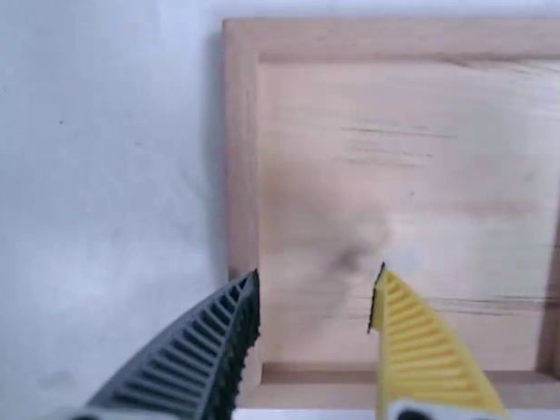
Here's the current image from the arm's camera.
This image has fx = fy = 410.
(1) Would you say the surface at [257, 262] sits under 9.9 centimetres away from the camera?
A. Yes B. No
Solution: B
(2) is the surface at [66, 245] closer than 8.3 centimetres to the camera
A. Yes B. No
Solution: B
(3) Is the gap between the camera and the surface at [514, 134] smaller than 20 centimetres?
A. No B. Yes
Solution: B
(4) what's the real distance the surface at [66, 245] to the surface at [65, 20]
A. 6.9 centimetres B. 3.8 centimetres
Solution: A
(5) I want to know how far the surface at [65, 20] is from the camera.
A. 12.4 centimetres B. 18.2 centimetres
Solution: A
(6) What's the range from the camera to the surface at [358, 372]?
A. 5.5 centimetres B. 14.2 centimetres C. 8.8 centimetres D. 22.9 centimetres
Solution: B
(7) The surface at [422, 261] is how far from the camera?
A. 13.5 centimetres B. 22.9 centimetres
Solution: A
